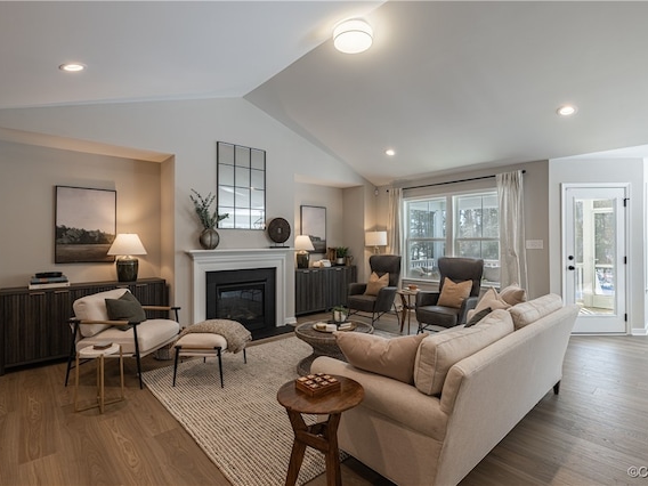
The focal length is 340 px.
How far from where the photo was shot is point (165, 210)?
182 inches

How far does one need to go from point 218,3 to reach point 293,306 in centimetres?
428

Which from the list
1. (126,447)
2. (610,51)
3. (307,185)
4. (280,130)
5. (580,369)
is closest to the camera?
(126,447)

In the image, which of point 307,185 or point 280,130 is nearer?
point 280,130

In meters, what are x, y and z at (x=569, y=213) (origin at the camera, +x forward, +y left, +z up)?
(4.80, -3.54, 0.42)

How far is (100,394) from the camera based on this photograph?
2.75 metres

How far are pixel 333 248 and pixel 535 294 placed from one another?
139 inches

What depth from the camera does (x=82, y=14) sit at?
181 cm

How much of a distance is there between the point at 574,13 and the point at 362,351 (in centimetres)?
306

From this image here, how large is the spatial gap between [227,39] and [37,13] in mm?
1242

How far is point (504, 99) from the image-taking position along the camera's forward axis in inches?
149

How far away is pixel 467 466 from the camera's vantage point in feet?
5.69

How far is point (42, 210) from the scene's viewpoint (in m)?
4.02

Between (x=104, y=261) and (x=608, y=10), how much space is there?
5.64m

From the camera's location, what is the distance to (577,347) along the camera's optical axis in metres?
4.20

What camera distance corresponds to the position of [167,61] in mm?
2816

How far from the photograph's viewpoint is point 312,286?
6045 millimetres

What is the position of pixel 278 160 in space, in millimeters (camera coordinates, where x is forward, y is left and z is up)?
(5446, 711, 1315)

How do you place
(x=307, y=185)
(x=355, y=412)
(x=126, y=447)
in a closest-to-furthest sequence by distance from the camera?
(x=355, y=412) → (x=126, y=447) → (x=307, y=185)

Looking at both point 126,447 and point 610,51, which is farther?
point 610,51

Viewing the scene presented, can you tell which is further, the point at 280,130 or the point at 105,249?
the point at 280,130

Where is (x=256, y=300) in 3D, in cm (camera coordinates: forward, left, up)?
(517, 102, -87)

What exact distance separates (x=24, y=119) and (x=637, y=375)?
21.6 feet
